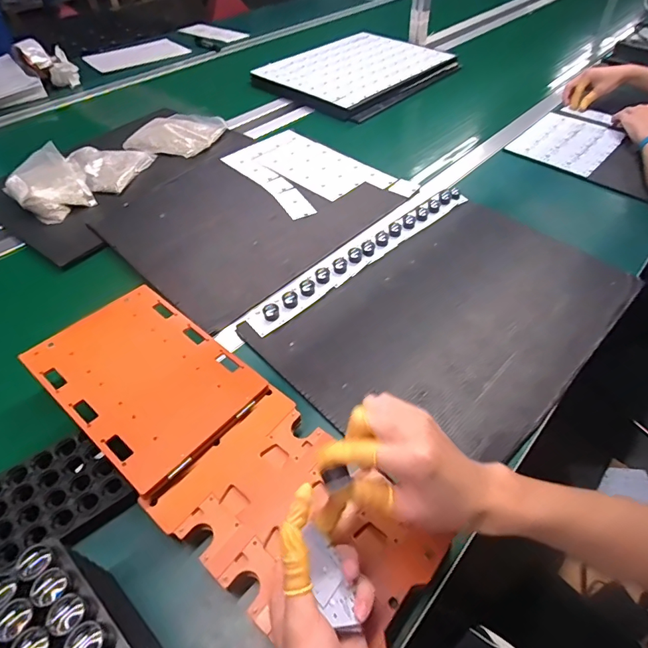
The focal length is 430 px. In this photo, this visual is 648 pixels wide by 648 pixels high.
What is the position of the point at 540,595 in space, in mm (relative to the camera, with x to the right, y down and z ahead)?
(384, 478, 783)

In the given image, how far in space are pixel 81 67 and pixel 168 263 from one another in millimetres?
1011

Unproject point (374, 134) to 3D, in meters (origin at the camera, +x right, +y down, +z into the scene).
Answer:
(0.168, -0.634, 1.411)

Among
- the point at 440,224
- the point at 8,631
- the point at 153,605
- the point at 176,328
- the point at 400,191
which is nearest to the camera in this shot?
the point at 8,631

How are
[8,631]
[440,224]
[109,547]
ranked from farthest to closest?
[440,224] > [109,547] > [8,631]

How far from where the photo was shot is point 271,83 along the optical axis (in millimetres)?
1071

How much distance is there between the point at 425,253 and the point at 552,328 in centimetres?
21.4

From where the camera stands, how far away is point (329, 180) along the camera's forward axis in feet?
2.686

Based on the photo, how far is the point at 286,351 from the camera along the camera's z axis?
0.569m

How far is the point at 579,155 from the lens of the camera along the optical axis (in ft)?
2.802

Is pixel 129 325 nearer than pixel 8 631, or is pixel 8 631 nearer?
pixel 8 631

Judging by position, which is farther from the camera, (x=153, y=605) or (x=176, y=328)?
(x=176, y=328)

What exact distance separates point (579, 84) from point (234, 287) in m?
0.932

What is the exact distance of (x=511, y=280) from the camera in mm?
623

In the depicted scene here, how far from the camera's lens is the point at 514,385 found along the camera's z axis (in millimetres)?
521

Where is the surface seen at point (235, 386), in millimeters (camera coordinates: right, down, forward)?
(-96, 67, 485)

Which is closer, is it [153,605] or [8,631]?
[8,631]

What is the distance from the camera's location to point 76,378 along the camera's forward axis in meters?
0.483

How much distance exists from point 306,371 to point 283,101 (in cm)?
83.3

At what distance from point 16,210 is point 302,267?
1.759 feet

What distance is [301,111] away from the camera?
3.525ft

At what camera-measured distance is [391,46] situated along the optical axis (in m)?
1.216

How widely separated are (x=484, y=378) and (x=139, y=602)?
0.420 m
